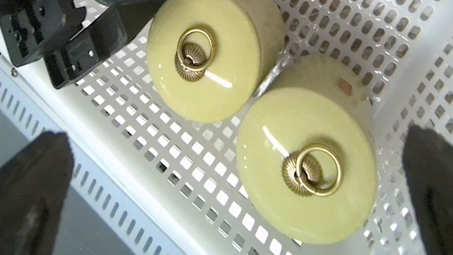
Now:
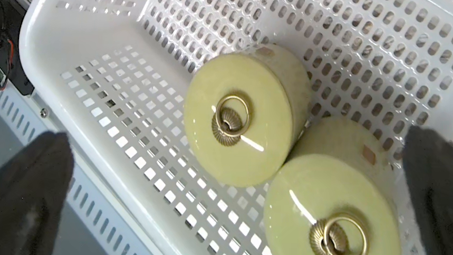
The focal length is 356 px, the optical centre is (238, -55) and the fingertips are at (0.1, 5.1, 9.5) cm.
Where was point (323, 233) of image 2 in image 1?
[296, 165]
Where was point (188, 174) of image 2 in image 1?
[160, 119]
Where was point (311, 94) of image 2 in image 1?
[287, 33]
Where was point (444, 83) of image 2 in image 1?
[425, 14]
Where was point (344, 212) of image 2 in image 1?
[318, 142]
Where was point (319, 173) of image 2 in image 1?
[292, 106]
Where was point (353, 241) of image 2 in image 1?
[327, 171]
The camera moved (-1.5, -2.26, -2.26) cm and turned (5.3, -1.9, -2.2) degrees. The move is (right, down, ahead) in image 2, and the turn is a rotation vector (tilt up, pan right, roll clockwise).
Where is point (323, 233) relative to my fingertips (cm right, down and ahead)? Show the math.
Match in image 1: (296, 165)
Lens distortion: small
Without the rotation = (296, 165) rotated by (-5.3, 1.9, 2.2) degrees = (303, 217)
Shift in x = 303 − 323 = -20 px
Pixels from centre = 303 − 238 = 65 px
Depth = (focal length × move right − pixels from centre × move ahead) ÷ shift = (356 × (-1.5) − 65 × (-2.26)) ÷ (-20) = (-534 − (-146.9)) ÷ (-20) = -387.1 ÷ (-20) = 19.4 cm
Right of the camera ≈ 4.6 cm
Down from the camera ≈ 14.7 cm
From the fingertips = (right, down, depth) − fingertips = (4.6, 14.7, 19.4) − (0.1, 5.1, 9.5) = (4.5, 9.6, 9.9) cm
Would the fingertips close on that exact spot? no
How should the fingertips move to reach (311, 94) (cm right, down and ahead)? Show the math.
Match in image 1: (287, 33)
Lens distortion: small, but non-square pixels can throw off triangulation
Depth by eye ≈ 30.0 cm
Right of the camera ≈ 6.1 cm
Down from the camera ≈ 11.7 cm
From the fingertips = (right, down, depth) − fingertips = (6.1, 11.7, 30.0) − (0.1, 5.1, 9.5) = (6.0, 6.6, 20.5) cm
Would the fingertips close on that exact spot? no
